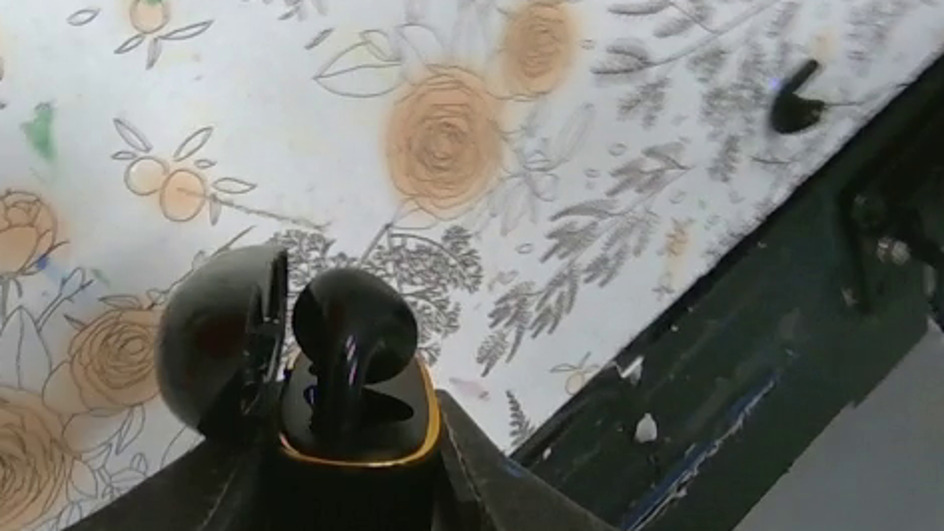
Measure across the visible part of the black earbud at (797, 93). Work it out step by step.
Real size ≈ 2.4 cm
Edges: (797, 70), (797, 132)
Apparent size = 132 − 70 = 62 px
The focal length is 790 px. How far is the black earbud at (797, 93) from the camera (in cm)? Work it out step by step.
Depth = focal length × real size ÷ apparent size = 790 × 2.4 ÷ 62 = 30.6 cm
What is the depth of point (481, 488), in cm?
9.5
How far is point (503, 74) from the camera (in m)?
0.228
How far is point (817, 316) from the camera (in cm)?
34.4
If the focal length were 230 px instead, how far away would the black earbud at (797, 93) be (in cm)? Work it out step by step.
Depth = focal length × real size ÷ apparent size = 230 × 2.4 ÷ 62 = 8.9 cm
